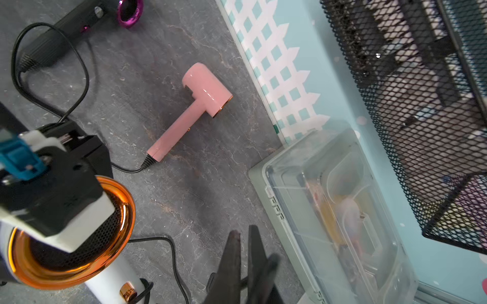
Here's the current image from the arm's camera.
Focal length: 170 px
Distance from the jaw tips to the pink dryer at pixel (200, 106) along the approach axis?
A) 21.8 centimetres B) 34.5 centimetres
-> B) 34.5 centimetres
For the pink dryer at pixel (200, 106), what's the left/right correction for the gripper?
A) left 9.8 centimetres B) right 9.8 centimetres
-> A) left 9.8 centimetres
